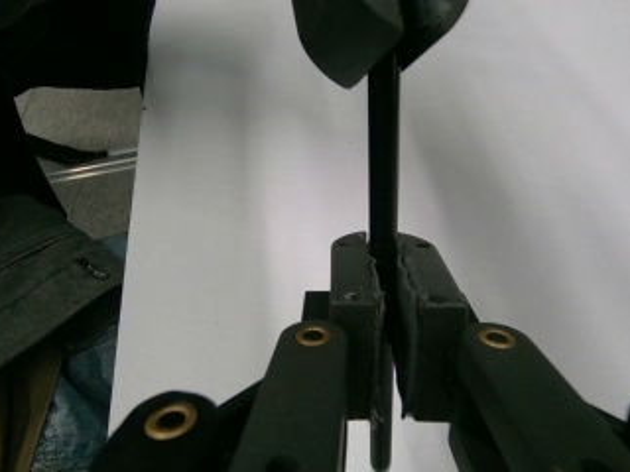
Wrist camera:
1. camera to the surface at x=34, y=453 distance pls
Depth: 254 millimeters.
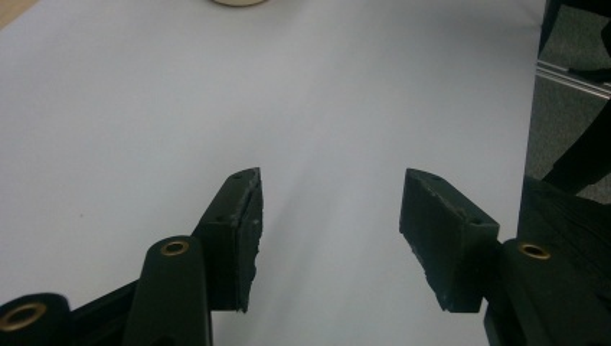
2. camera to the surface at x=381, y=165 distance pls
Depth: 259 millimeters.
